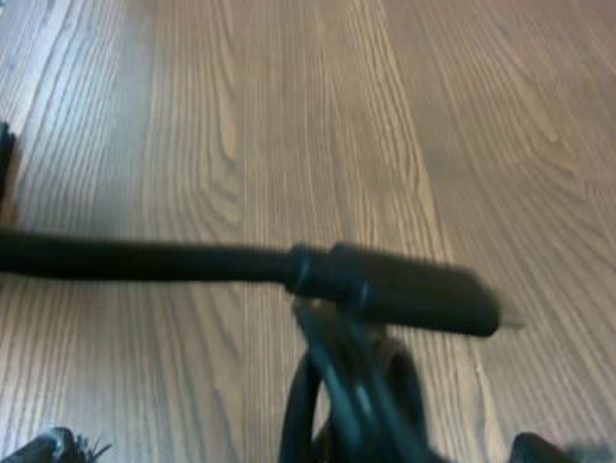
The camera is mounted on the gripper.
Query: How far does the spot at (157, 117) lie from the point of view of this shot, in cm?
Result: About 52 centimeters.
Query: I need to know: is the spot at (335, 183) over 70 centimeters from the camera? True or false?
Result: False.
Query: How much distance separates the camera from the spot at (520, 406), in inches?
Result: I'd say 14 inches.
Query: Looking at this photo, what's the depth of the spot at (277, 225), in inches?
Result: Depth: 17 inches.
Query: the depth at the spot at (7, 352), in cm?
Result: 38 centimeters.
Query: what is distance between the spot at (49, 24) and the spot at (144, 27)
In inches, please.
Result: 4 inches
